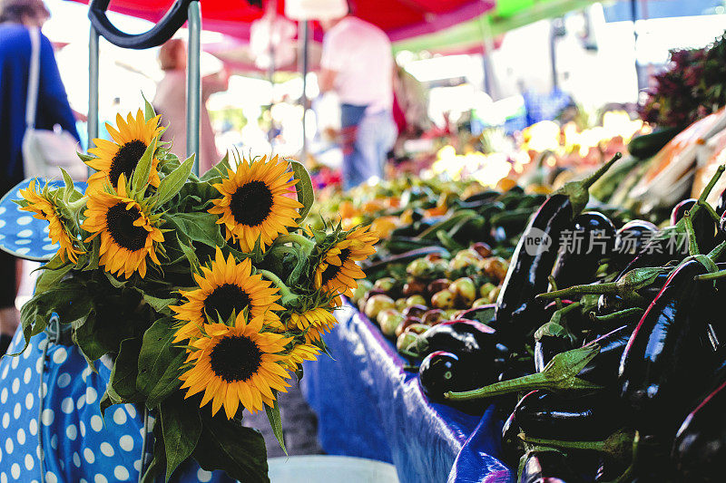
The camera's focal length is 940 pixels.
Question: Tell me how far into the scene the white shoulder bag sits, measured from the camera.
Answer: About 4.08 metres.

